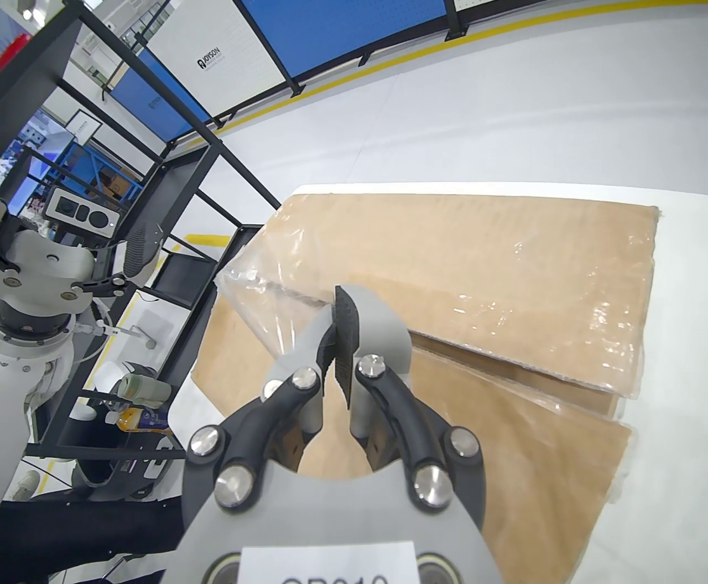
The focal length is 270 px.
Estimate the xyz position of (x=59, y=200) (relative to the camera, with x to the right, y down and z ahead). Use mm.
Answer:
(-282, -92, 248)

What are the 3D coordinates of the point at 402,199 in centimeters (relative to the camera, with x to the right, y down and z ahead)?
(4.9, -7.7, 22.4)

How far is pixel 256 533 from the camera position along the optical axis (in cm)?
5.0

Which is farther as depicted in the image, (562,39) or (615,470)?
(562,39)

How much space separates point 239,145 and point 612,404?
305.5 centimetres

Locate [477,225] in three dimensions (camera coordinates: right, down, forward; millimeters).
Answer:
(90, -45, 179)

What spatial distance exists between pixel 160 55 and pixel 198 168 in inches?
121.50

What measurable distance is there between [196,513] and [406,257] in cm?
17.4

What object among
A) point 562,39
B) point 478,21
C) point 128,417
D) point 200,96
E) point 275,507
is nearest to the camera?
point 275,507

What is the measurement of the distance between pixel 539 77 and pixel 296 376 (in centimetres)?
184.2

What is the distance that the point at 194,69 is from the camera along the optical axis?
250.0cm

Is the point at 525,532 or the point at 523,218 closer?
the point at 525,532

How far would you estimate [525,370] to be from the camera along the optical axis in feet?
0.44

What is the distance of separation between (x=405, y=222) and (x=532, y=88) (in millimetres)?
1618

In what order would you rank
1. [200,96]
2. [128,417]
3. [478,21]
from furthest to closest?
[200,96] → [478,21] → [128,417]

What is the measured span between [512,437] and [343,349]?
4.02 inches

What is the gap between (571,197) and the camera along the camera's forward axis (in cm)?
15.7

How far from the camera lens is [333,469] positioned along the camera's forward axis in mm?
161

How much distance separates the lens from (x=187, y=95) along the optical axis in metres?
2.83

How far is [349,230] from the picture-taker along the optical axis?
0.24m

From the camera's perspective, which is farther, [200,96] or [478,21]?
[200,96]

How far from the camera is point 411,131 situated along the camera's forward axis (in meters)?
1.47

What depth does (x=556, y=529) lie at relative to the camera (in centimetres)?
10.8
